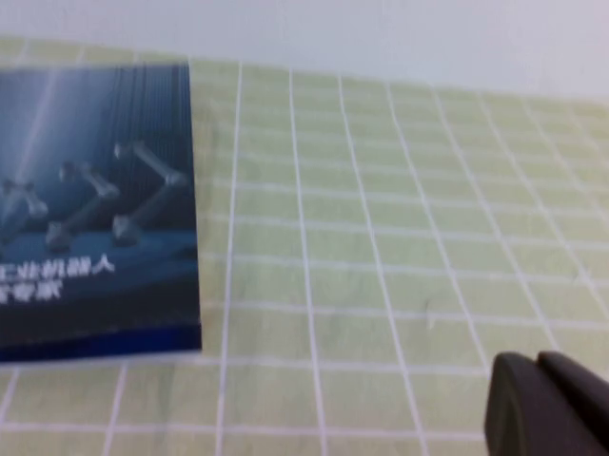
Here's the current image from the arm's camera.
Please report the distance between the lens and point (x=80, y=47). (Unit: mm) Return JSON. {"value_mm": 553}
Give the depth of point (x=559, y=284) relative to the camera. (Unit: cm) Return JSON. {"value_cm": 40.3}
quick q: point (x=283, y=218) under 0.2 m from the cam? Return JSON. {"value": false}
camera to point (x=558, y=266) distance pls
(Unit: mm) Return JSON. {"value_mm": 418}
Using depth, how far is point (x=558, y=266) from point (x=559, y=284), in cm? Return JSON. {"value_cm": 2.0}
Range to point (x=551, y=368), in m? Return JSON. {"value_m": 0.106}
